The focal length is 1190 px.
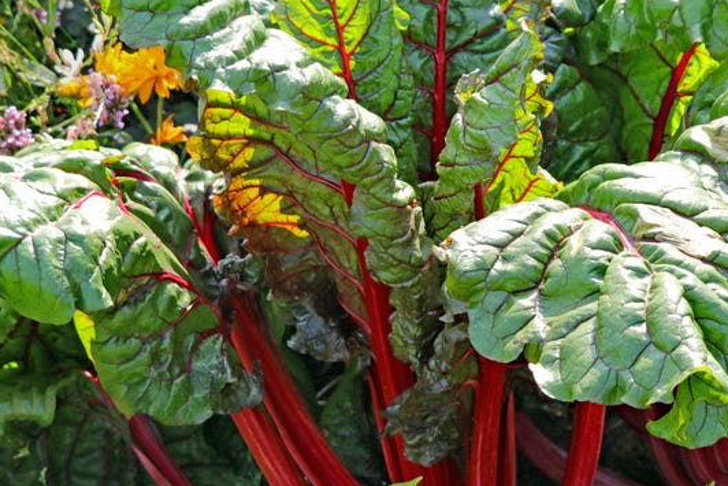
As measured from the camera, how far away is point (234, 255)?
1896mm

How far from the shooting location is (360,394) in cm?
222

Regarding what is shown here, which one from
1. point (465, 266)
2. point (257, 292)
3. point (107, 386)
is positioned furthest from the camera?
point (257, 292)

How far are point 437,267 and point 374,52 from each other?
33 cm

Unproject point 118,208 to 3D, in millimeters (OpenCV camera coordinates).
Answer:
(-343, -47, 1679)

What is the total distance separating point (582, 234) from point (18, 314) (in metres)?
0.80

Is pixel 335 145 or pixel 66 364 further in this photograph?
pixel 66 364

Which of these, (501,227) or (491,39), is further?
(491,39)

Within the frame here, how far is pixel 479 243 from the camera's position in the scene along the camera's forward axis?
58.8 inches

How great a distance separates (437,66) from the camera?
6.41 ft

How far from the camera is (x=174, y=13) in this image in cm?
169

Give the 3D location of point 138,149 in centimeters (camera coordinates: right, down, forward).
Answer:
(-37, -15, 200)

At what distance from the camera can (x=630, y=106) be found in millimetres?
2069

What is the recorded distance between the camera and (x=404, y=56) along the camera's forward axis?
1.95 m

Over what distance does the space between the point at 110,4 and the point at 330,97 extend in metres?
0.40

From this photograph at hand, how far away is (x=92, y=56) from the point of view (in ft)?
8.19

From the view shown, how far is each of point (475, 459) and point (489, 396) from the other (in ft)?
0.37

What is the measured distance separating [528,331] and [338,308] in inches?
23.1

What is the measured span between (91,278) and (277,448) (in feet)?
1.78

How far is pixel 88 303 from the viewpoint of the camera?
59.6 inches

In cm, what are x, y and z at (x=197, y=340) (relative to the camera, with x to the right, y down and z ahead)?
(-25, 15, 182)

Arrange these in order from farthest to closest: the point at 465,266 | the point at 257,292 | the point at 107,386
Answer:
the point at 257,292, the point at 107,386, the point at 465,266

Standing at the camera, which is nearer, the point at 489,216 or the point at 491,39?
the point at 489,216
